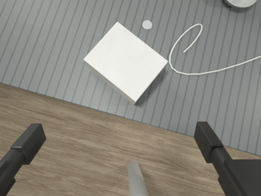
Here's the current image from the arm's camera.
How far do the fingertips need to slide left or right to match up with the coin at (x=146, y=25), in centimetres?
5.0 cm right.
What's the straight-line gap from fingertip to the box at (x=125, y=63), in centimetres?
24.2 cm.
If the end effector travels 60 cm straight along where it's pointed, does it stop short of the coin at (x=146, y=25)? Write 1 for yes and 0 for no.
0
